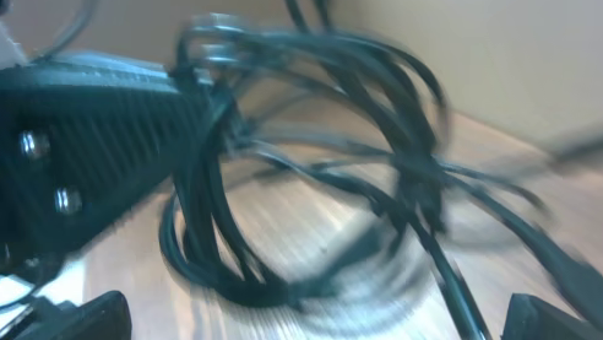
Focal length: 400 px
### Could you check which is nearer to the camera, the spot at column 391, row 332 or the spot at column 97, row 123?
the spot at column 97, row 123

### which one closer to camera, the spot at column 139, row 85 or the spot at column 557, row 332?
the spot at column 557, row 332

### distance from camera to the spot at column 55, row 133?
5.1 inches

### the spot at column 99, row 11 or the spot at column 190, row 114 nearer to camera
the spot at column 190, row 114

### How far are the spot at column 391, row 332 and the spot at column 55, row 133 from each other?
17.5 inches

